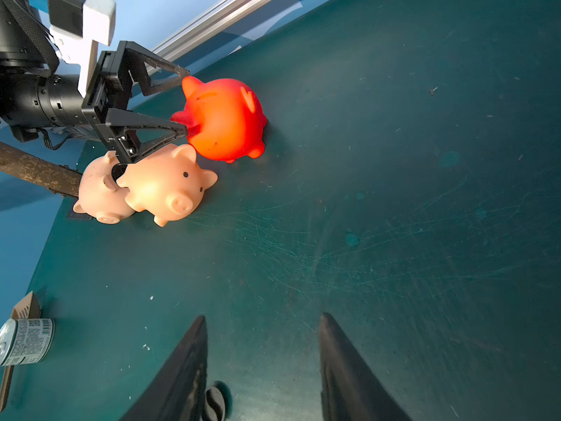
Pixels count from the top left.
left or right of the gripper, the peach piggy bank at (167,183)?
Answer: left
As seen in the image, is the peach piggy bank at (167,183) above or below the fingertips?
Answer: above
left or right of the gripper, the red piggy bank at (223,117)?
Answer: left
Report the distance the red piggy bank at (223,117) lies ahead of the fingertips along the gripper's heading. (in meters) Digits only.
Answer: 0.257
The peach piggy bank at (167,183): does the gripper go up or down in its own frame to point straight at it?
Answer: down
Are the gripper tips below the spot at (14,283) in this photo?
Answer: yes
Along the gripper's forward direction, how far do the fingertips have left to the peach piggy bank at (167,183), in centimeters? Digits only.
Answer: 23.4
